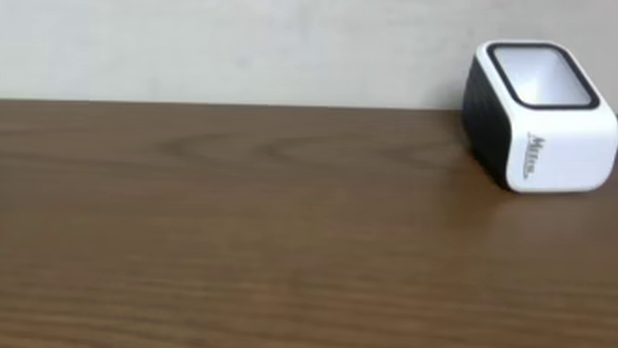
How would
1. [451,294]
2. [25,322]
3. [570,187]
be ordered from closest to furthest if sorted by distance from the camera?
[25,322] < [451,294] < [570,187]

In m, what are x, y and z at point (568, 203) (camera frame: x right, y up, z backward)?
(0.198, -0.024, -0.503)

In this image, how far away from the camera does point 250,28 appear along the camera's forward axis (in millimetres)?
577

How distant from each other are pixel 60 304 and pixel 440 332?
0.222m

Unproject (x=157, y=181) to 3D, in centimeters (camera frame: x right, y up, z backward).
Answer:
(-12.1, -0.6, -47.1)

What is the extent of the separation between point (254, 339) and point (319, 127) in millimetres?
289

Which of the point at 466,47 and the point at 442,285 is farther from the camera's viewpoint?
the point at 466,47

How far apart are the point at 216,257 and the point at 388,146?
0.227m

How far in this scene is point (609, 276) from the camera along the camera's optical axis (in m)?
0.425

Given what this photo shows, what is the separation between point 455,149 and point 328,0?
7.01 inches

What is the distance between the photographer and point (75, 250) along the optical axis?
38.4cm

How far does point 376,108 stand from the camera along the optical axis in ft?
2.083

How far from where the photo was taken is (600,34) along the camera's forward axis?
62.9 centimetres

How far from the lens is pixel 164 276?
1.221 ft

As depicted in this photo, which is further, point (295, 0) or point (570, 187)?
point (295, 0)

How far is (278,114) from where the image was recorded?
604 mm

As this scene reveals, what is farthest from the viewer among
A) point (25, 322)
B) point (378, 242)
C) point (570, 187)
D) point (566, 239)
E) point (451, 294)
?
point (570, 187)

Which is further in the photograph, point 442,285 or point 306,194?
point 306,194

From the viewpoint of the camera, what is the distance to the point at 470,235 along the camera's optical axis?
1.479ft

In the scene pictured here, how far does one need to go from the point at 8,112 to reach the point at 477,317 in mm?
455

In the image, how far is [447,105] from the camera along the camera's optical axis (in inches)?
25.42

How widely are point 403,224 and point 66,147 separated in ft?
0.944

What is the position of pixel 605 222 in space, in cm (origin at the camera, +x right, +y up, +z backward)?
(21.7, -3.7, -48.6)
